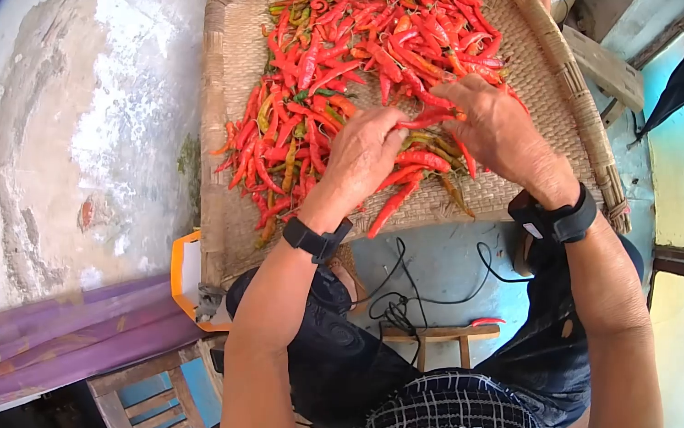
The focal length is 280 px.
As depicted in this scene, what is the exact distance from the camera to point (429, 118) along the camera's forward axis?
1.044 ft

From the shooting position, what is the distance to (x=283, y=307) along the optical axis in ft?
0.896

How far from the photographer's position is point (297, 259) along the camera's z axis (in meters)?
0.274

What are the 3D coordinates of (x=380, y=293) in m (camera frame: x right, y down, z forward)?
(0.101, 0.206, 0.712)

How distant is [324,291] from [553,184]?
1.147 ft

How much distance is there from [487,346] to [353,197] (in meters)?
0.621

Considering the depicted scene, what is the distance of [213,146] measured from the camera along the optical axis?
16.70 inches

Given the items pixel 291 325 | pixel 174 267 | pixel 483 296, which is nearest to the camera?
pixel 291 325

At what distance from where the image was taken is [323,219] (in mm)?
277

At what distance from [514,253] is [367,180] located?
539mm

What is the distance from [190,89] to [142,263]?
492mm

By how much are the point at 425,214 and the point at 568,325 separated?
245 mm

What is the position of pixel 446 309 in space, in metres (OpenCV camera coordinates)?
(0.273, 0.250, 0.675)

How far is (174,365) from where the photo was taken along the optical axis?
1.492 feet

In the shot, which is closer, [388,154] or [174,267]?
[388,154]

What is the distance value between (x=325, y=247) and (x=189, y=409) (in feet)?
1.753

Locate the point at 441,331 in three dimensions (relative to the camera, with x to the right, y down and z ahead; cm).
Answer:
(25.7, 30.4, 65.3)

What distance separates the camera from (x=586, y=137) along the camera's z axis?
0.881 ft

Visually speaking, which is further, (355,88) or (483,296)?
(483,296)

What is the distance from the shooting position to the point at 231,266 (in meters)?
0.425

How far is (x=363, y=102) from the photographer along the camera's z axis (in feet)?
1.412

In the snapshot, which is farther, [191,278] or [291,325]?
[191,278]

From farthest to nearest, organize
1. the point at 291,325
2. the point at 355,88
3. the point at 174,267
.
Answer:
the point at 174,267 > the point at 355,88 > the point at 291,325
